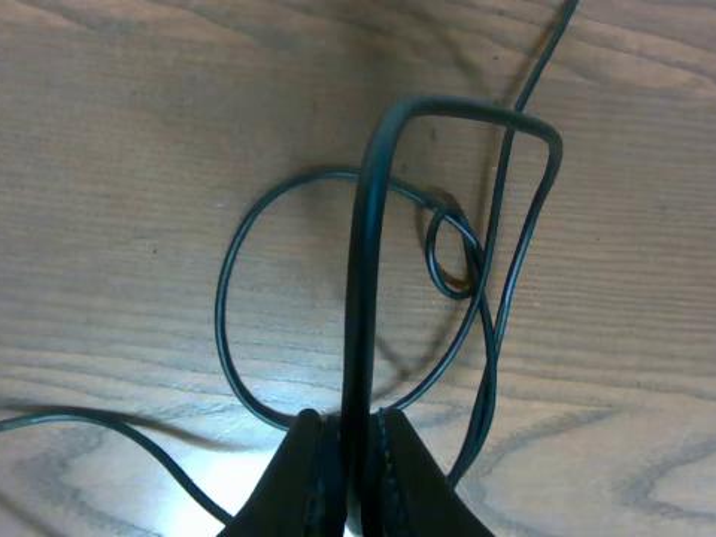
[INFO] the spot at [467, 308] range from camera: 25.4 cm
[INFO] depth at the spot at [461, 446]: 25.2 cm
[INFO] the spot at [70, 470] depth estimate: 22.5 cm
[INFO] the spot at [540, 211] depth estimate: 26.2 cm
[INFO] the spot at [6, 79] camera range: 22.8 cm
